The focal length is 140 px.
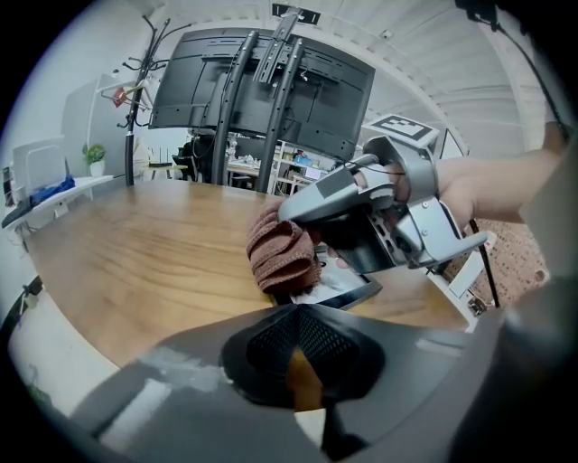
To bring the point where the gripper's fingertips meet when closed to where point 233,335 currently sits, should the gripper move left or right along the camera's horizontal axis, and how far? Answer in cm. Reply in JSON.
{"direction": "left", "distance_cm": 3.8}

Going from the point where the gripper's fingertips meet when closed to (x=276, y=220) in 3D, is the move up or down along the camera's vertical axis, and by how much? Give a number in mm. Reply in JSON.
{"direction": "up", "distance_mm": 69}

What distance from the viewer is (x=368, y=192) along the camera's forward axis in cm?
10.2

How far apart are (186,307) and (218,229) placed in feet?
0.499

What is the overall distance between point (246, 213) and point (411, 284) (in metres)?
0.377

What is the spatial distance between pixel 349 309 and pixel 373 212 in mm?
110

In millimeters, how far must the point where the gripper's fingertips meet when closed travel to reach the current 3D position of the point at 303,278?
21

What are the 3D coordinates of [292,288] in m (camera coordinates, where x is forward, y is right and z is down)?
(0.128, -0.001, 0.053)

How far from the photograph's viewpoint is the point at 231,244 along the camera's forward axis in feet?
0.632

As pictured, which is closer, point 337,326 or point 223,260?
point 337,326

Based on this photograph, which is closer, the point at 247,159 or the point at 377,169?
the point at 377,169

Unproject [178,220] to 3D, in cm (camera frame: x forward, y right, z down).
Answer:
(21.1, -21.5, -2.8)

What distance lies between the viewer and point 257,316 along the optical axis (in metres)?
0.084

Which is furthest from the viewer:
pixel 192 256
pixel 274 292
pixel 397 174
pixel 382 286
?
pixel 382 286

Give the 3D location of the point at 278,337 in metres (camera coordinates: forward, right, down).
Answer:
(0.075, -0.009, 0.066)

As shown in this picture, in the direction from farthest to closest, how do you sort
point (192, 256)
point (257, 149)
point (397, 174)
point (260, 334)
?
point (257, 149), point (192, 256), point (397, 174), point (260, 334)

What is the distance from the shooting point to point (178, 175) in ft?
6.573

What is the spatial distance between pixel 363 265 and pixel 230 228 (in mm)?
219

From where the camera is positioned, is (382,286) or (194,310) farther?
(382,286)

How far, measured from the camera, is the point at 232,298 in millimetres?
118

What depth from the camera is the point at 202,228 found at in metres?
0.211

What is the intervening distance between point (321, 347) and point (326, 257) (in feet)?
0.476

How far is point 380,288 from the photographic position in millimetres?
169

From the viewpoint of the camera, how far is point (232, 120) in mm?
483

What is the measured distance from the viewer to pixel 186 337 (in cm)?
4.8

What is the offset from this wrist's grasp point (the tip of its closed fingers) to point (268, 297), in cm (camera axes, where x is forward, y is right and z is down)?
(2.2, -3.3, 1.0)

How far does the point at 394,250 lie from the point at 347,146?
0.701 meters
